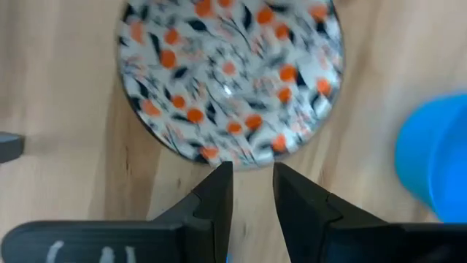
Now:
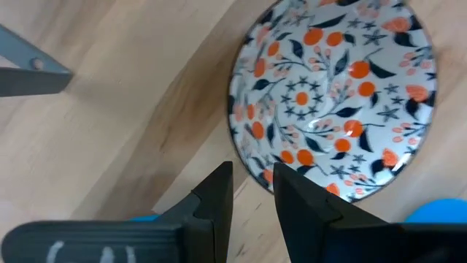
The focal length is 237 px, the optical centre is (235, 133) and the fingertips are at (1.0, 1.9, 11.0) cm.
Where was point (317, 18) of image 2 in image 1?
out of view
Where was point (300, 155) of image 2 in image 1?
[247, 121]
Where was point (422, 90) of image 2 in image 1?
[320, 7]
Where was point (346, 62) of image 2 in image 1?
[250, 14]
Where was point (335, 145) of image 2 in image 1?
[278, 96]
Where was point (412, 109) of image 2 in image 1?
[322, 30]
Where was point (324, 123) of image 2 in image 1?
[259, 80]
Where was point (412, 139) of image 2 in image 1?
[334, 59]
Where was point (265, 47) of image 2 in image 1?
[159, 37]
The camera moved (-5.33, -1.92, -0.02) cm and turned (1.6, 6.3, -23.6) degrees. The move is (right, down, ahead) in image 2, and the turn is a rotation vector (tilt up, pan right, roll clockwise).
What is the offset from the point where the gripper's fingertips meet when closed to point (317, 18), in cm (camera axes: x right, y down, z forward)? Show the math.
In image 1: out of view, so can't triangulate
Depth by eye ≈ 13.7 cm
Right of the camera = (x − centre x) × depth ÷ focal length = (317 − 235) × 13.7 ÷ 237 = 4.7 cm
Down from the camera = (y − centre y) × depth ÷ focal length = (18 − 133) × 13.7 ÷ 237 = -6.6 cm
From the fingertips = (right, down, depth) − fingertips = (4.7, -6.6, 13.7) − (1.0, 1.9, 11.0) = (3.7, -8.5, 2.7) cm
Between the fingers? no
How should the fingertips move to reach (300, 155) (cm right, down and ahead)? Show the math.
In image 1: (247, 121)
Lens distortion: small
Corrected for the turn = (247, 121) rotated by (-1.6, -6.3, 23.6) degrees = (224, 128)
Shift in x = 224 − 300 = -76 px
Pixels from centre = 224 − 235 = -11 px
Depth = (focal length × move right − pixels from centre × move ahead) ÷ shift = (237 × (-5.33) − (-11) × (-0.02)) ÷ (-76) = (-1263.21 − 0.22) ÷ (-76) = -1263.43 ÷ (-76) = 16.6 cm
Right of the camera = (x − centre x) × depth ÷ focal length = (300 − 235) × 16.6 ÷ 237 = 4.6 cm
Down from the camera = (y − centre y) × depth ÷ focal length = (155 − 133) × 16.6 ÷ 237 = 1.5 cm
From the fingertips = (right, down, depth) − fingertips = (4.6, 1.5, 16.6) − (1.0, 1.9, 11.0) = (3.6, -0.4, 5.6) cm
Between the fingers? no
